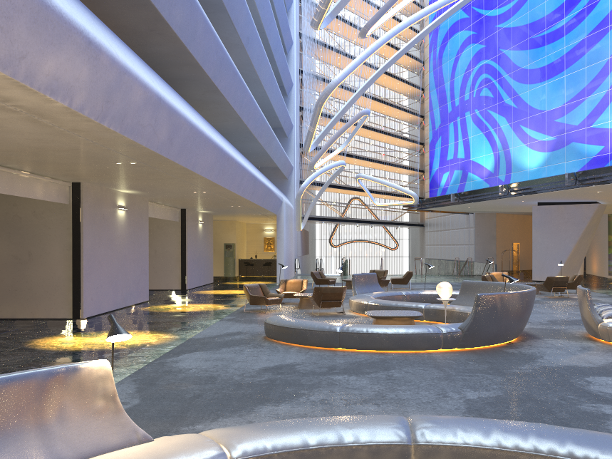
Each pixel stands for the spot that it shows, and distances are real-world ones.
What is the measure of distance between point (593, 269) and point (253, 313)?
2976 centimetres

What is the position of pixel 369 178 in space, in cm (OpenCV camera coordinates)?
(393, -314, 3905)

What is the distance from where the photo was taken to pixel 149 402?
7.29 metres

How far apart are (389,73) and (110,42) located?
48815 mm

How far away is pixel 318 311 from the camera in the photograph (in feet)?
57.8

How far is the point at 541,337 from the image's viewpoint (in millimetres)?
12243

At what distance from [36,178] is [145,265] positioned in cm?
717

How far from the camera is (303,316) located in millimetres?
16173

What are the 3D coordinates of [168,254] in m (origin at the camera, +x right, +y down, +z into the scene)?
(-5.80, 1.08, 26.86)

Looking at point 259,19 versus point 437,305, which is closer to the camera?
point 437,305

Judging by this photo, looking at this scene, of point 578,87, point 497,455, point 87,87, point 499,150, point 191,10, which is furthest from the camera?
point 499,150

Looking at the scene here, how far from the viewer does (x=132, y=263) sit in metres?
19.7

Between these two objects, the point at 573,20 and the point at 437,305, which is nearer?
the point at 437,305

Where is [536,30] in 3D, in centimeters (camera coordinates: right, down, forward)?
(1095, -947, 3000)

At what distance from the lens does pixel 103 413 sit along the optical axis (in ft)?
14.5

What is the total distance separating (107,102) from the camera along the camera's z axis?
28.0ft

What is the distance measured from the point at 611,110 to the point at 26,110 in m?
23.4

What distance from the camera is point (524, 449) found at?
14.3 feet

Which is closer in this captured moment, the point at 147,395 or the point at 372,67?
the point at 147,395

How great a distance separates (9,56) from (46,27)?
0.56 m

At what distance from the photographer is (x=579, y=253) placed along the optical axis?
105 feet

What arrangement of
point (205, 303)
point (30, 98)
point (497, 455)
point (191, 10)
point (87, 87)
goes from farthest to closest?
point (205, 303) → point (191, 10) → point (87, 87) → point (30, 98) → point (497, 455)

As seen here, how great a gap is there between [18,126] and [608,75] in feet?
76.9
